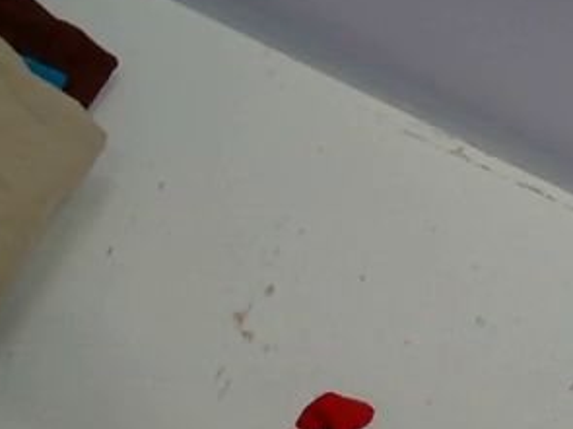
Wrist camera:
From this vantage point, how far off is the surface at <558, 169>? 0.659 m
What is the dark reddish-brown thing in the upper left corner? It looks like a piece of folded cloth, possibly a garment.
Quick one: depth of the maroon t-shirt seen at <14, 18>? 0.545 m
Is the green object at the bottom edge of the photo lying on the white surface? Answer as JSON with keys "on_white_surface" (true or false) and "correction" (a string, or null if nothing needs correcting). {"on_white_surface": true, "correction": "The object at the bottom edge is red, not green."}
If you measured from the camera, how much farther would the surface at <216, 90> be than the surface at <82, 317>? 0.119 m
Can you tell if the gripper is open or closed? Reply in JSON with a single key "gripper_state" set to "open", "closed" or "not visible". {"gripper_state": "not visible"}
